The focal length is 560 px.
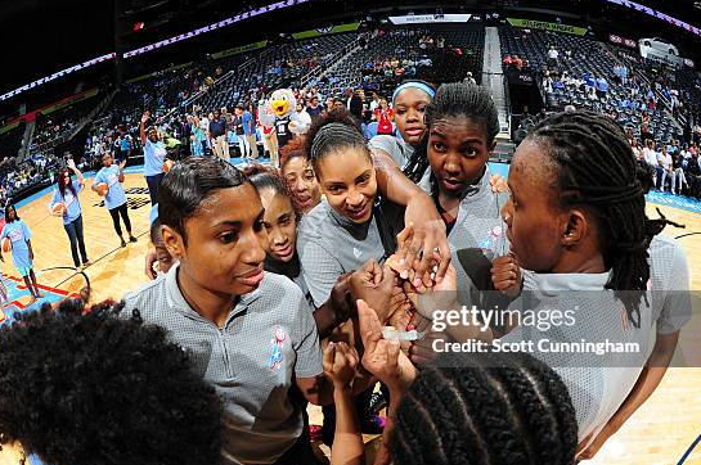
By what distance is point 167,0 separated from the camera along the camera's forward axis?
1305 cm

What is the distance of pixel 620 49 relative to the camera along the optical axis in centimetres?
1178

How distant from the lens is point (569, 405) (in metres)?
0.93

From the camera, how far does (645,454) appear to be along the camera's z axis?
3.19 metres

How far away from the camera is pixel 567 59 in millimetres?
12012

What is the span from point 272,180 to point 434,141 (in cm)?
67

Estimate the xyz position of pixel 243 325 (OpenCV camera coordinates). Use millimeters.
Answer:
(-299, 261, 1566)

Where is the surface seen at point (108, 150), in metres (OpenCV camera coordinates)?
(-4.21, -1.42, 9.77)

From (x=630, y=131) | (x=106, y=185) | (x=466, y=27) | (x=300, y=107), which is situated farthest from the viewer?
(x=466, y=27)

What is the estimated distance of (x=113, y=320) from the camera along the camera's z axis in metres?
1.09

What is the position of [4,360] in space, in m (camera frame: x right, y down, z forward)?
(-0.64, 0.24, 1.04)

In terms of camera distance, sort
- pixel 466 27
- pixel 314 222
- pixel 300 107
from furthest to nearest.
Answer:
1. pixel 466 27
2. pixel 300 107
3. pixel 314 222

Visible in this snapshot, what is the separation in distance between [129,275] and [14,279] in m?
1.43

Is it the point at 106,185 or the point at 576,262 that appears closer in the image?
the point at 576,262

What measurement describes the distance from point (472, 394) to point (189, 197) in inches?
35.0

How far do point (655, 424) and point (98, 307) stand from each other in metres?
3.48

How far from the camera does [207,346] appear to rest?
151 centimetres

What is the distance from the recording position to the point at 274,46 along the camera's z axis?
1466cm

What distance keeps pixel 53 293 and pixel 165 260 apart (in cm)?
488

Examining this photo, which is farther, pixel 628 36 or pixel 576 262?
pixel 628 36

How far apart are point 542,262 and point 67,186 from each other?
672 cm

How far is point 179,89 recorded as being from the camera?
13.5 metres
